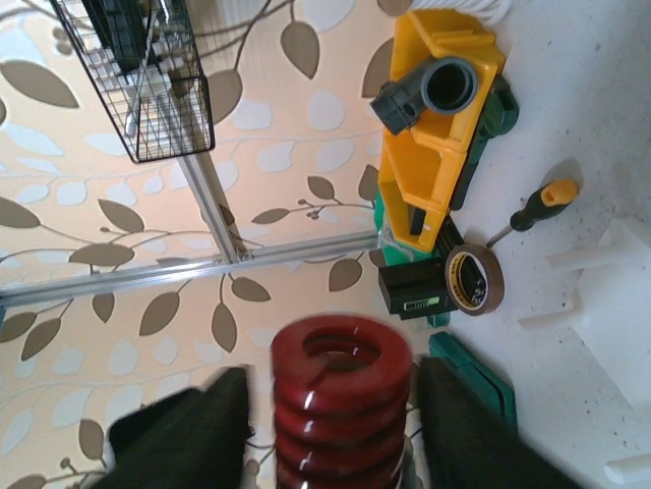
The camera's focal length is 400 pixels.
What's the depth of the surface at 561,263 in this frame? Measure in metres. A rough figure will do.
It's 0.29 m away.
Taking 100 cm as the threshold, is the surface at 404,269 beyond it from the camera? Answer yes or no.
No.
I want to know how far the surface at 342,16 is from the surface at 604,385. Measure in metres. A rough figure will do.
Roughly 0.50 m in a straight line.
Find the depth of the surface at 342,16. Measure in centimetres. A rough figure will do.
Depth: 50 cm.
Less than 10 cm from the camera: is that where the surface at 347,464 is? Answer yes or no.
Yes.
